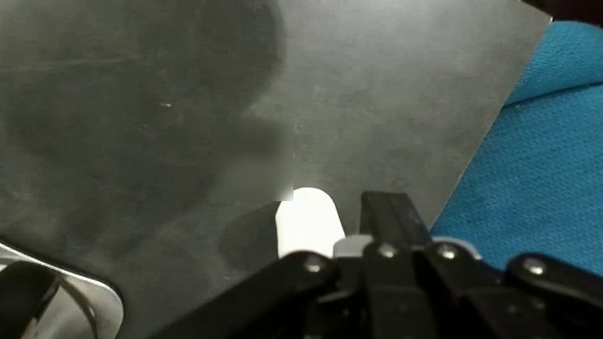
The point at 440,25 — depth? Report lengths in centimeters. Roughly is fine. 41 cm
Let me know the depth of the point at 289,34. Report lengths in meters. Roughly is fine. 0.41 m
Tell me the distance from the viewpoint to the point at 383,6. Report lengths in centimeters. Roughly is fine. 40 cm
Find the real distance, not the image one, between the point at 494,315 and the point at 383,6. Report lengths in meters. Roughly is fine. 0.34 m
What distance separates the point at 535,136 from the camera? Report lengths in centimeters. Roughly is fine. 96 cm
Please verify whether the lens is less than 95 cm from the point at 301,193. Yes
